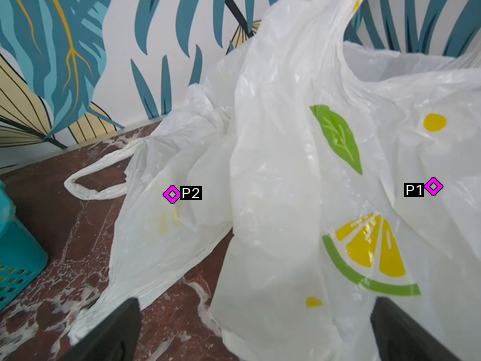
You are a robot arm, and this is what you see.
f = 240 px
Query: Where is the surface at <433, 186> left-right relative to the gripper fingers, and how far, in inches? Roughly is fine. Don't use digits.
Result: right by four inches
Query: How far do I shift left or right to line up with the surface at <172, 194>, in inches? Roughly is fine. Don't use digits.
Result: left by three inches
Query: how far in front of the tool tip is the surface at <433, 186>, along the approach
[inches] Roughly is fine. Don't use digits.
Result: three inches
